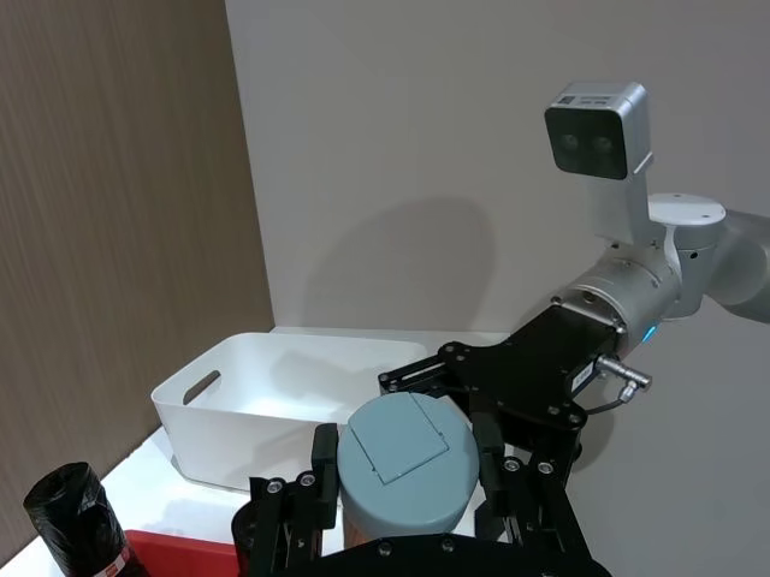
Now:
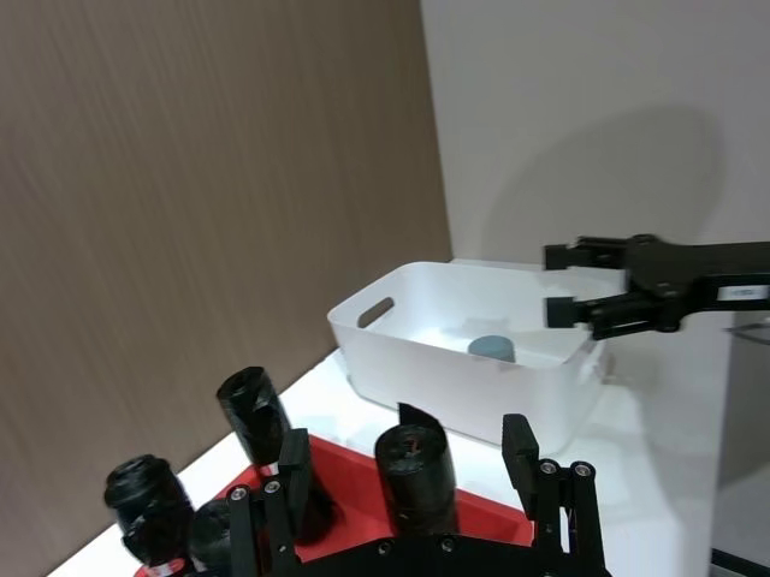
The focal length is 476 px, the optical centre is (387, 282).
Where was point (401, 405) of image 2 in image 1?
[252, 480]
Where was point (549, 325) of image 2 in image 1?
[377, 389]
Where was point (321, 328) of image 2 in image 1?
[138, 410]
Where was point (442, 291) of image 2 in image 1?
[269, 360]
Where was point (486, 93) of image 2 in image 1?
[303, 173]
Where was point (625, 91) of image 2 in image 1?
[418, 182]
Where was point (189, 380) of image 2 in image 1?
out of view
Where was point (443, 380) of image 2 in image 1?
[279, 449]
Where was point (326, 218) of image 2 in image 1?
[144, 291]
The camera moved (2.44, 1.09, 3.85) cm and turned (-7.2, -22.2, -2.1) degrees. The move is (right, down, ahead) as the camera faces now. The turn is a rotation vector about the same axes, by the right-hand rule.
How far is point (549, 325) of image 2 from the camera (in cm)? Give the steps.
In image 1: (377, 389)
Lens distortion: small
Corrected for the turn = (377, 389) rotated by (7.2, 22.2, 2.1) degrees = (565, 335)
Shift in x = 565 - 549 = 16 px
Pixels from centre = 565 - 387 = 178 px
Depth = (focal length * move right - pixels from centre * move ahead) / shift = (476 * 2.44 - 178 * 3.85) / 16 = (1161.44 - 685.3) / 16 = 476.14 / 16 = 29.8 cm
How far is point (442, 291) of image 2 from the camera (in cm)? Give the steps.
In image 1: (269, 360)
Lens distortion: small
Corrected for the turn = (269, 360) rotated by (7.2, 22.2, 2.1) degrees = (455, 297)
Shift in x = 455 - 442 = 13 px
Pixels from centre = 455 - 387 = 68 px
Depth = (focal length * move right - pixels from centre * move ahead) / shift = (476 * 2.44 - 68 * 3.85) / 13 = (1161.44 - 261.8) / 13 = 899.64 / 13 = 69.2 cm
